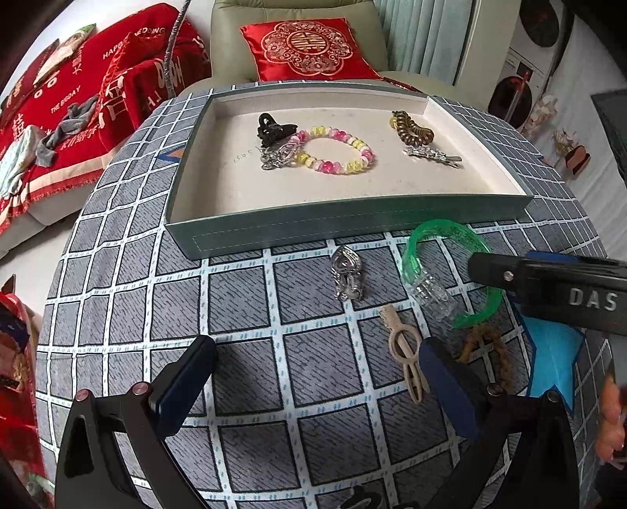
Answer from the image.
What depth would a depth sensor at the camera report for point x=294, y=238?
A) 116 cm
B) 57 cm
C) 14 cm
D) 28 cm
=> C) 14 cm
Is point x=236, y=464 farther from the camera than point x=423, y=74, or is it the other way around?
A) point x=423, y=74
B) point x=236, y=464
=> A) point x=423, y=74
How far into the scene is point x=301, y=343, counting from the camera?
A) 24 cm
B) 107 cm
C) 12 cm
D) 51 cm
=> C) 12 cm
